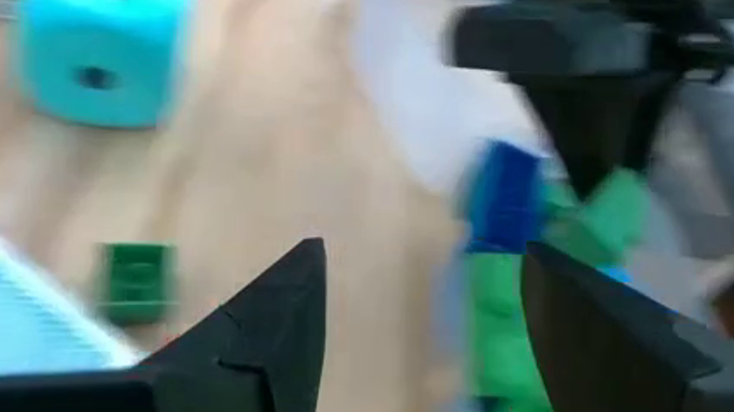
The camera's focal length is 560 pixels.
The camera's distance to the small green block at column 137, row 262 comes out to 26.4 centimeters.
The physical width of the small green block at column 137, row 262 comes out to 2.7 centimeters.
